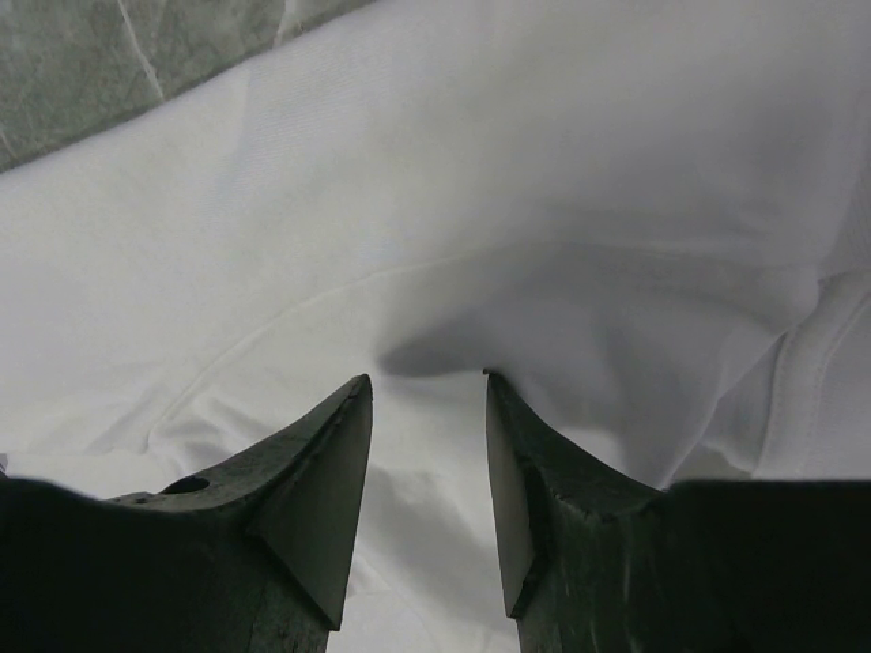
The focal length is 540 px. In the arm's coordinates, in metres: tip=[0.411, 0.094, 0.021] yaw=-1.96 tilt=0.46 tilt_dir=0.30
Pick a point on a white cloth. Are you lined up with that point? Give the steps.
White cloth: pixel (449, 178)
Spot straight below the gripper: (431, 383)
Error right in the image ≈ 0.006 m
Error up in the image ≈ 0.059 m
Image right, in the arm's axes = (cos(yaw), sin(yaw)) = (cos(-1.96), sin(-1.96)) = (-0.379, -0.925)
Image up, in the arm's axes = (-sin(yaw), cos(yaw)) = (0.925, -0.379)
Move = error right · image right + error up · image up = 0.006 · (-0.379, -0.925) + 0.059 · (0.925, -0.379) = (0.052, -0.028) m
New position = tip + move = (0.411, 0.094) + (0.052, -0.028) = (0.463, 0.066) m
Distance to move = √(0.052² + (-0.028)²) = 0.059 m
Lined up (within 0.02 m)? 0.059 ≥ 0.02, so no
